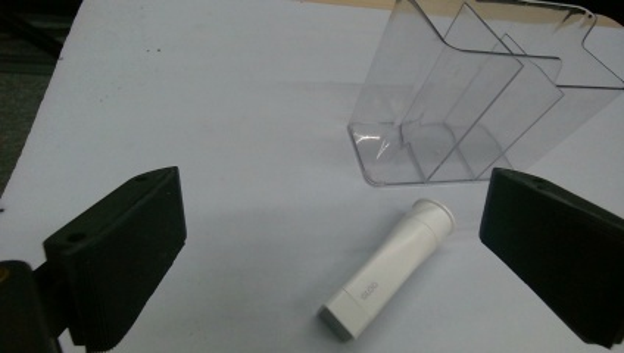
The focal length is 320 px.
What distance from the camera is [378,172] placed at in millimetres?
218

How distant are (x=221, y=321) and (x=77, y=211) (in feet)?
0.31

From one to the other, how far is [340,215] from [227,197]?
6.8 cm

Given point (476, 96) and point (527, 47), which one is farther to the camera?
point (527, 47)

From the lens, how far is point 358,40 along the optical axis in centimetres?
31.7

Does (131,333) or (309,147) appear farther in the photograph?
(309,147)

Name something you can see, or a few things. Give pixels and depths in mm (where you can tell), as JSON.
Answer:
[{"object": "clear plastic organiser", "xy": [473, 103]}, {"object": "small white tube", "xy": [390, 268], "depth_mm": 163}]

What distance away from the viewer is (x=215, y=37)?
277mm

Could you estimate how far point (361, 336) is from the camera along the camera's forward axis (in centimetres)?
15.4

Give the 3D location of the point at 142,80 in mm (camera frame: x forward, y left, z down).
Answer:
(229, 122, -69)

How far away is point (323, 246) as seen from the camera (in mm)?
178

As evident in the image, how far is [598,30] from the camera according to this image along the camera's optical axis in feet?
1.50

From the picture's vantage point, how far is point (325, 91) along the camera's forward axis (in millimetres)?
259

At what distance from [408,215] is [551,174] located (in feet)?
0.49

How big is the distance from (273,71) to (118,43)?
122mm

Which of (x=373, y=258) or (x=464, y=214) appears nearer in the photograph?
(x=373, y=258)

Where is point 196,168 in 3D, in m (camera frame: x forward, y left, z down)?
(0.193, 0.069, -0.005)

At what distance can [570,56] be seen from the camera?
8.48 inches
